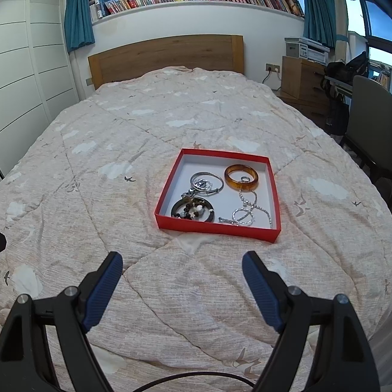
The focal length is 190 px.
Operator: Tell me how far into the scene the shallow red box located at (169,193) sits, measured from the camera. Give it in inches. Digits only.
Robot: 13.8
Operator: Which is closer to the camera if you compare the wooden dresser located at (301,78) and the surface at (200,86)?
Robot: surface at (200,86)
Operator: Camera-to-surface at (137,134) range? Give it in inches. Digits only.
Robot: 23.2
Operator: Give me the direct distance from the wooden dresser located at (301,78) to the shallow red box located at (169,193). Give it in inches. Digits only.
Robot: 68.6
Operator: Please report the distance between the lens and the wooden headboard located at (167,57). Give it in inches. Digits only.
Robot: 55.7
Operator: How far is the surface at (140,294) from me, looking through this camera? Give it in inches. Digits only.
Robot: 8.9
